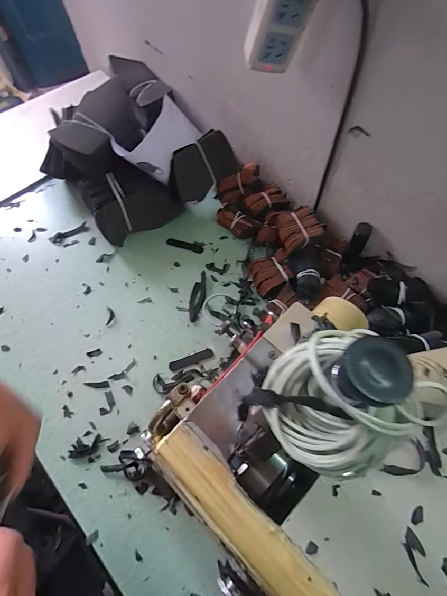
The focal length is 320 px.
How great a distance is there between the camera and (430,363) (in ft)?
0.685

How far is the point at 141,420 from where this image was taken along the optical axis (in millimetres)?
433

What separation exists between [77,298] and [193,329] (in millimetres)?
194

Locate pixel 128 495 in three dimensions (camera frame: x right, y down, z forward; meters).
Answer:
(-0.116, 0.242, 0.395)

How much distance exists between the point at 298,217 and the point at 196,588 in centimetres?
50.2

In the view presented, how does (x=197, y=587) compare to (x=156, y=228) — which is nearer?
(x=197, y=587)

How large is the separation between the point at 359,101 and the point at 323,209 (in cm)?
17.3

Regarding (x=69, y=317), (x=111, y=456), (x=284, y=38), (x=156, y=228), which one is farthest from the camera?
(x=156, y=228)

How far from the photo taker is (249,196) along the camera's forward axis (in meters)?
0.564

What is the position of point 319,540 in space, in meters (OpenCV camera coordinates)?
(0.078, 0.196, 0.261)

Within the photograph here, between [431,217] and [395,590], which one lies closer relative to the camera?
[395,590]

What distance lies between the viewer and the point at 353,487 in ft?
0.911

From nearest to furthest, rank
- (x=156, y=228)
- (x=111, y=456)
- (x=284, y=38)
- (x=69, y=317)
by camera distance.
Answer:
(x=284, y=38), (x=111, y=456), (x=69, y=317), (x=156, y=228)

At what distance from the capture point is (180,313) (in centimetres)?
50.6

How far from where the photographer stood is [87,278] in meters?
0.528

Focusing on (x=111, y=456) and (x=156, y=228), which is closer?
(x=111, y=456)

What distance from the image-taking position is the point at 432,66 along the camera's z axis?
0.324 meters

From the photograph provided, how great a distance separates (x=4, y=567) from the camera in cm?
21.2

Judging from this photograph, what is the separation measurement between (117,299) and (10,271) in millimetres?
187

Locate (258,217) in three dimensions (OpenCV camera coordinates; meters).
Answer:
(0.061, -0.142, 0.568)

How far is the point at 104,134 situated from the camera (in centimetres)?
49.4

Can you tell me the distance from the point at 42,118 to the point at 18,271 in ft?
1.235

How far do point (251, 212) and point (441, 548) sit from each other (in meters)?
0.478
